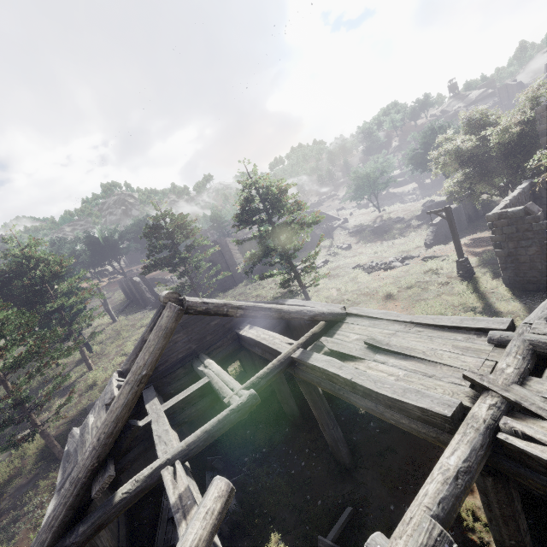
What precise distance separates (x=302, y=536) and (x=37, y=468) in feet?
44.2

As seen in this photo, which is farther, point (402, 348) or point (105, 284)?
point (105, 284)

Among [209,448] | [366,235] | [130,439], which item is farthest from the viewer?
[366,235]

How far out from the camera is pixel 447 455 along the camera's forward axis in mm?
3744

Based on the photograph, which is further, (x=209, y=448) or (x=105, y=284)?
(x=105, y=284)

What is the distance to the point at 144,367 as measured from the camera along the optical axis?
587 cm

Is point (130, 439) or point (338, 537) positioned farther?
point (338, 537)

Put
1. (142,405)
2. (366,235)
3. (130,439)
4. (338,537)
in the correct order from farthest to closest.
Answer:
1. (366,235)
2. (142,405)
3. (338,537)
4. (130,439)

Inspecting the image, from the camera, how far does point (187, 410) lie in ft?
27.4

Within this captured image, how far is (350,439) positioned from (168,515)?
661cm

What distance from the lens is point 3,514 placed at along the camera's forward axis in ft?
36.8

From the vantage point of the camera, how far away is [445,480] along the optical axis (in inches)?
137

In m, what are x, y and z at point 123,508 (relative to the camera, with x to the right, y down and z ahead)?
(-3.02, 4.74, 5.50)

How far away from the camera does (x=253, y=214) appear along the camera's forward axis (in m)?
17.2

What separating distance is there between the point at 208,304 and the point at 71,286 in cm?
2276

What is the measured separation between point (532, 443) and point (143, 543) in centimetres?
1115

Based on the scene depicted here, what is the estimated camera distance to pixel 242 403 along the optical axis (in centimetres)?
686

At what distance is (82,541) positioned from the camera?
5129 mm

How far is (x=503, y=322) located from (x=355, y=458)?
6605mm

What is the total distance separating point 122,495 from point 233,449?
6264 mm

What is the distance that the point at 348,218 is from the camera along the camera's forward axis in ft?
183

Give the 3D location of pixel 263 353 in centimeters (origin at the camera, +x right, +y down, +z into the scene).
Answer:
(-35, 286, 980)

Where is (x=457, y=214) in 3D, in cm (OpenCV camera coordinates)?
(2126, -685, 3156)
